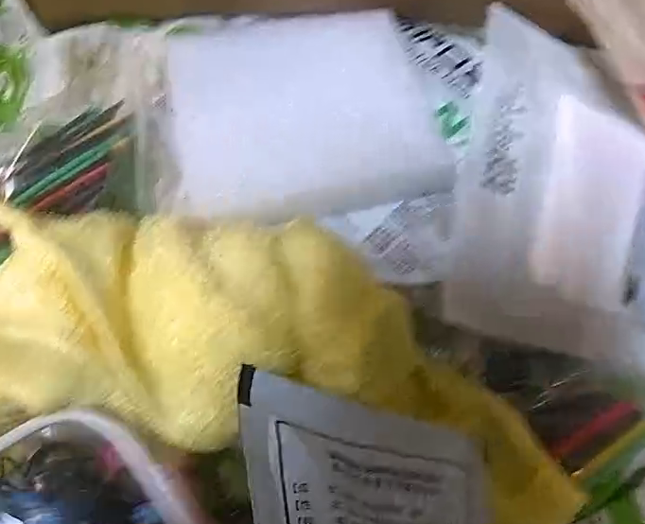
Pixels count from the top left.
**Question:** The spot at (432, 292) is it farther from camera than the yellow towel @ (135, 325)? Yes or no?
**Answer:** Yes.

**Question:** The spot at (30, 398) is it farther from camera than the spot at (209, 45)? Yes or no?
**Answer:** No.

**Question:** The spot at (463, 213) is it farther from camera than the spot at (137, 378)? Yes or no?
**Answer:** Yes.

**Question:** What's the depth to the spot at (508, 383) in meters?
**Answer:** Estimated at 0.172 metres.

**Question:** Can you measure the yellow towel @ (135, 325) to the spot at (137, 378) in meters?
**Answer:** Looks like 0.011 metres.

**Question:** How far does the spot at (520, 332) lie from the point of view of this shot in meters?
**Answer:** 0.165 metres.

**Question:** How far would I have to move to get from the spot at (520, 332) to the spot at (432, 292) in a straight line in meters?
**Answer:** Straight line: 0.029 metres.

